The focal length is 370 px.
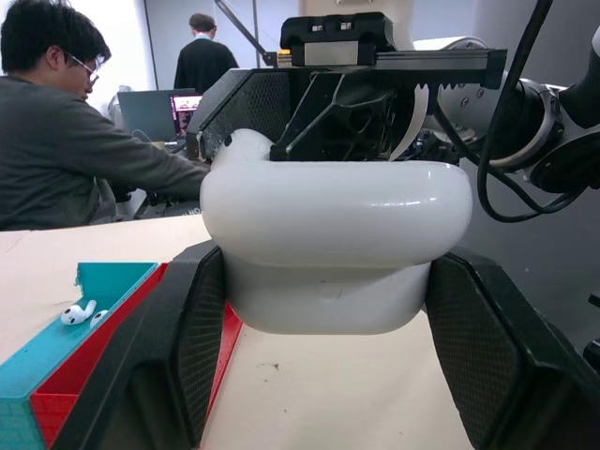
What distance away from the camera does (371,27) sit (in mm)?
129

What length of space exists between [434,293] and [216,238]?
0.053 meters

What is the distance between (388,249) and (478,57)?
9.5cm

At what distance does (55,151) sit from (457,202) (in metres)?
1.000

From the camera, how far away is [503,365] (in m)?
0.061

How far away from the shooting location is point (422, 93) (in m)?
0.161

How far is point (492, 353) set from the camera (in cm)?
6.4

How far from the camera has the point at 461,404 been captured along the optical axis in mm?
74

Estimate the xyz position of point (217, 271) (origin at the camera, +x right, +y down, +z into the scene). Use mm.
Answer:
(-19, 11, 86)

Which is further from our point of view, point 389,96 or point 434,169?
point 389,96

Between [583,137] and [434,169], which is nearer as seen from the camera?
[434,169]

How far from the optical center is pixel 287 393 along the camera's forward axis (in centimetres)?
23.7

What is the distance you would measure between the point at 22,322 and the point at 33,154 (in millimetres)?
674

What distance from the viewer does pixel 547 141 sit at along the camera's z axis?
9.95 inches

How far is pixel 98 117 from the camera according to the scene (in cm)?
88.4

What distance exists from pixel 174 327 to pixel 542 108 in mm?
280

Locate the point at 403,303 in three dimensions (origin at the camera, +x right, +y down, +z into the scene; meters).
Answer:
(0.025, 0.018, 0.087)

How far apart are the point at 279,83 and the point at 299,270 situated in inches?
2.73

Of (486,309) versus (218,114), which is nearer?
(486,309)

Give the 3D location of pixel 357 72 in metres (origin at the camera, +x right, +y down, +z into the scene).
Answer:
(0.019, -0.049, 0.119)

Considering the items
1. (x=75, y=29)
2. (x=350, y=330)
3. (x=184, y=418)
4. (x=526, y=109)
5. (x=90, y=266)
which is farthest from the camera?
(x=75, y=29)

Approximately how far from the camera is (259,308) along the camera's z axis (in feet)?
0.298

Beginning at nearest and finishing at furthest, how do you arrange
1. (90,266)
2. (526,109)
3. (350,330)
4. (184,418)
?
(184,418) → (350,330) → (526,109) → (90,266)
